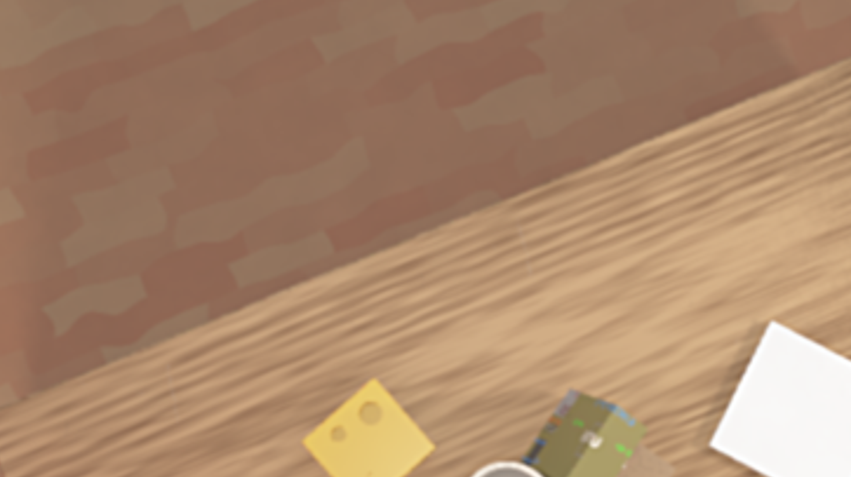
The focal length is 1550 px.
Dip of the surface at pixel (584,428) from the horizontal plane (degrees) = 66
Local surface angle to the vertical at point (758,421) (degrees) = 90
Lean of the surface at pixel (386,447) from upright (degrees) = 90
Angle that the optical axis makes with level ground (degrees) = 78
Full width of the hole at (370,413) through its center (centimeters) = 1.8
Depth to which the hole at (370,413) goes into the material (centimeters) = 1.2
